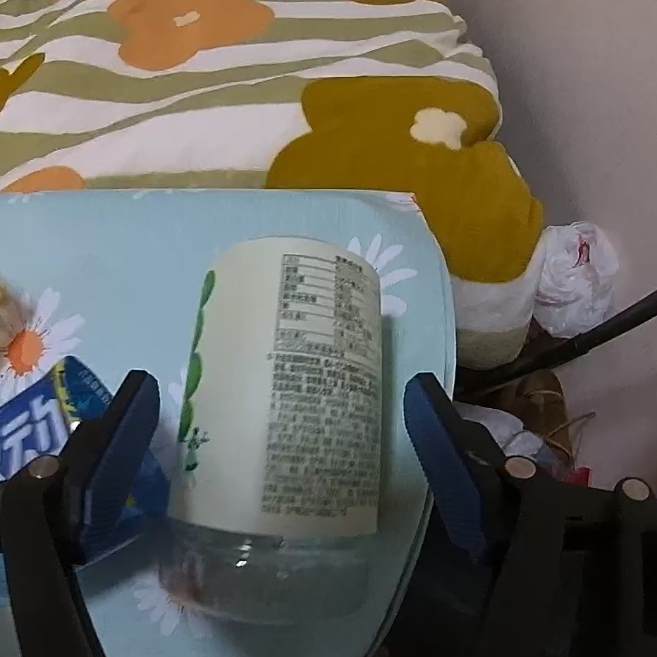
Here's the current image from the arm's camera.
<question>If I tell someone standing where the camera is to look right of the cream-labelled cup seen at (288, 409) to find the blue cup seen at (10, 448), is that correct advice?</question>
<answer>No.</answer>
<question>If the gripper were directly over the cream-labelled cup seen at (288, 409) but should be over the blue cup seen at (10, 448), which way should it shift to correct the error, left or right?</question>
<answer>Left.</answer>
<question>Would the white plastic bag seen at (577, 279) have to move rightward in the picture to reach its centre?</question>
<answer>No.</answer>
